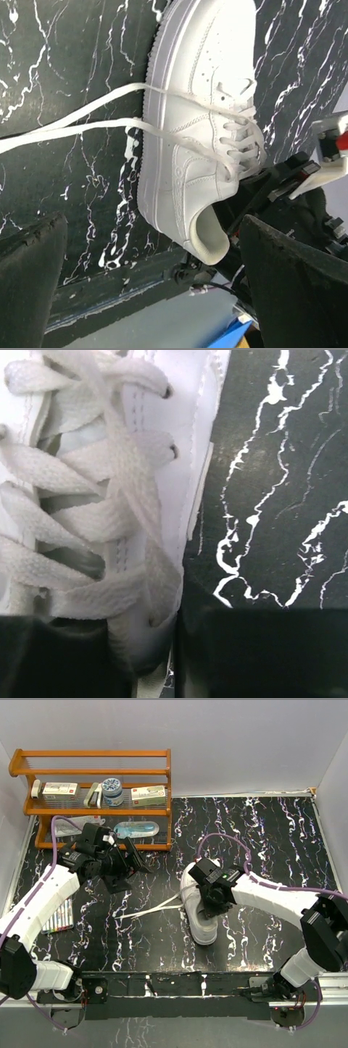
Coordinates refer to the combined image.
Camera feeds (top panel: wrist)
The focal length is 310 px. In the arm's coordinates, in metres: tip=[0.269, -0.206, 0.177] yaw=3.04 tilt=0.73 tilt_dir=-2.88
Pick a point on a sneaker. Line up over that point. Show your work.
Sneaker: pixel (196, 130)
Where the gripper would land: (22, 106)
Offset right in the image: about 0.134 m
Offset up in the image: about -0.042 m
Image right, in the arm's axes = (cos(yaw), sin(yaw)) = (cos(3.04), sin(3.04)) = (-0.995, 0.101)
Image up, in the arm's axes = (-sin(yaw), cos(yaw)) = (-0.101, -0.995)
Move = offset right * image right + offset up * image up = 0.134 * (-0.995, 0.101) + (-0.042) * (-0.101, -0.995) = (-0.129, 0.055) m
New position = tip + move = (0.269, -0.206) + (-0.129, 0.055) = (0.140, -0.151) m
Distance to move = sqrt((-0.129)^2 + 0.055^2) = 0.140 m
Lined up before the move (within 0.02 m)? 0.140 >= 0.02, so no
